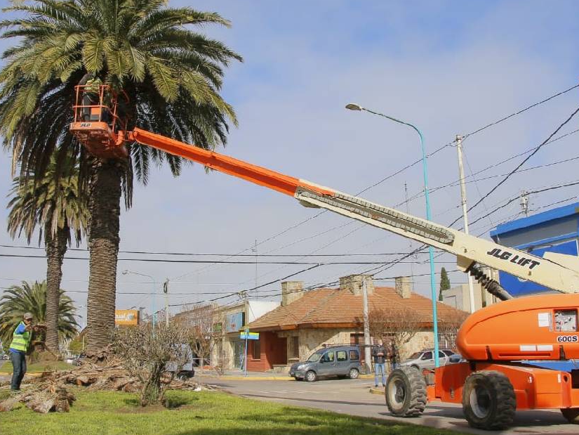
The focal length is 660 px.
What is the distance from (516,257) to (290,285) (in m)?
39.7

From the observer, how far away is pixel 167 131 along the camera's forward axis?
21.4 meters

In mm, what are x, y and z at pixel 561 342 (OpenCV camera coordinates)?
(4456, 2048, 11057)

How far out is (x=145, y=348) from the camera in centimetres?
1284

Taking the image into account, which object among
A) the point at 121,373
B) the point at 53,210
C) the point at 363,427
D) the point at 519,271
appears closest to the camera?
the point at 363,427

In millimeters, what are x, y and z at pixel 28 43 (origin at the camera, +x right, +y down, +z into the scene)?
(-8037, -5355, 19832)

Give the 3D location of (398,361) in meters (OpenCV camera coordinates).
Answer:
(5.21, 6.87, 31.91)

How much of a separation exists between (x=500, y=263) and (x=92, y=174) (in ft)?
41.6

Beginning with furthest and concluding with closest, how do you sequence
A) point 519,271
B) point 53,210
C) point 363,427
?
1. point 53,210
2. point 519,271
3. point 363,427

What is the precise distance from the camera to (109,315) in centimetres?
1919

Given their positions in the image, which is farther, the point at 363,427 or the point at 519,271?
the point at 519,271

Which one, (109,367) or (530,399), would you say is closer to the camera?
(530,399)

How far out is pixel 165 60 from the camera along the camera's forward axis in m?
19.5

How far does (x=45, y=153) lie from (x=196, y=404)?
1118 cm

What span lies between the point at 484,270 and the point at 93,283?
10952 mm

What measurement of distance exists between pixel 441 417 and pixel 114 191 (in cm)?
1133

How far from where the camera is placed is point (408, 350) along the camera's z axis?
4490cm

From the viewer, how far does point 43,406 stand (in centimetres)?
1207

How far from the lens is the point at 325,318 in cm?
4277

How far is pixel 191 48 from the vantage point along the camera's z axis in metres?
20.2

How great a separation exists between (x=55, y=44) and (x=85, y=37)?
2.75 feet

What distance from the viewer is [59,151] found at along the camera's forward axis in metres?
21.2

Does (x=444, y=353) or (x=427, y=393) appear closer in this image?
(x=427, y=393)
